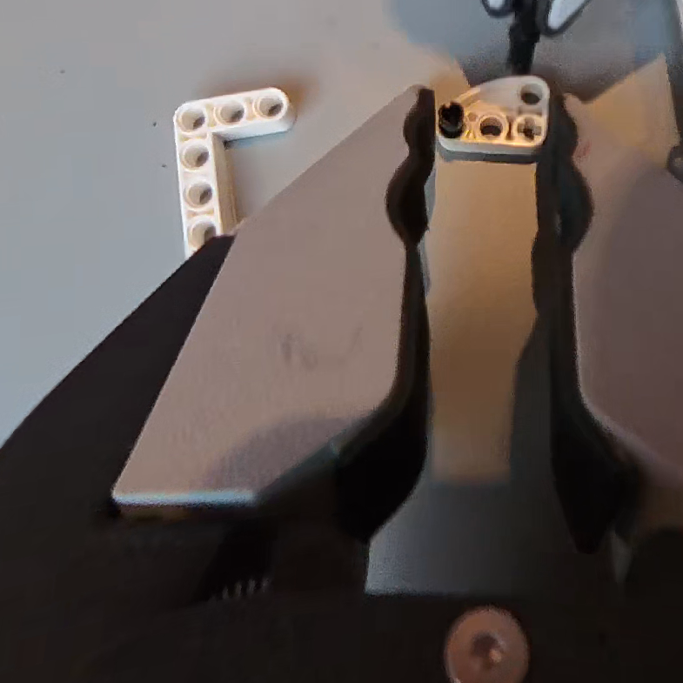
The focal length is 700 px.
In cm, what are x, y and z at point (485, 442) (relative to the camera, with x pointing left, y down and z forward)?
(-3.0, 1.8, 14.5)

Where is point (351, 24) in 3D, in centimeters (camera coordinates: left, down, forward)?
(-0.2, -7.1, 14.9)

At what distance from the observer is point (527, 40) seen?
0.377 feet

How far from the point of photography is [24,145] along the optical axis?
0.529 ft

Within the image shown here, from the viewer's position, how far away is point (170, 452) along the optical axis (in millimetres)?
77

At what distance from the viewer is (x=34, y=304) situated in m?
0.161

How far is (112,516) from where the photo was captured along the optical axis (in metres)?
0.074

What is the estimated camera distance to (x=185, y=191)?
5.89 inches

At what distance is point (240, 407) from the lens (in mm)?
80

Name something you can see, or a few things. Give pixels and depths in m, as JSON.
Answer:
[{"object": "black pin", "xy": [524, 45], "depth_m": 0.116}, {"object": "white L-beam", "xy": [210, 144], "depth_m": 0.148}]

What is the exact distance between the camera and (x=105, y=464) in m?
0.078
